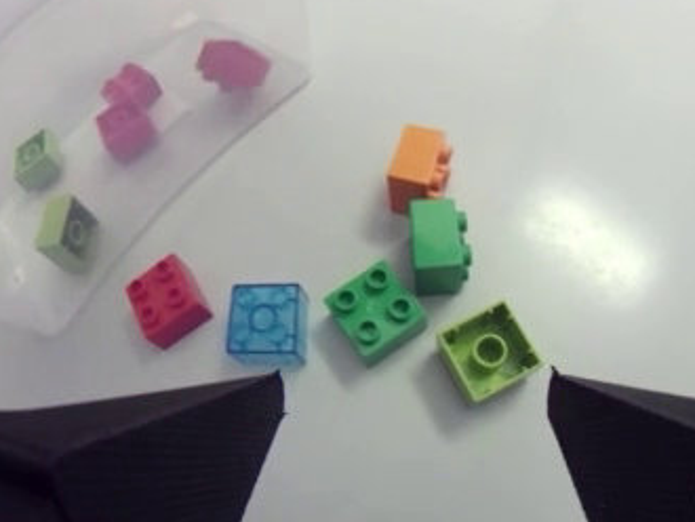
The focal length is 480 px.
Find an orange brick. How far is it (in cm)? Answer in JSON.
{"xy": [418, 171], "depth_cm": 20.7}
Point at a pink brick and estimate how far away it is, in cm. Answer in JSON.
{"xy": [234, 66], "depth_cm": 21.9}
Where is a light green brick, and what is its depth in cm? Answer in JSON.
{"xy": [66, 236], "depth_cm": 18.4}
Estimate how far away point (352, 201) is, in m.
0.238
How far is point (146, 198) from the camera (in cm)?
22.4
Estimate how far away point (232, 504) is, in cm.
8.0
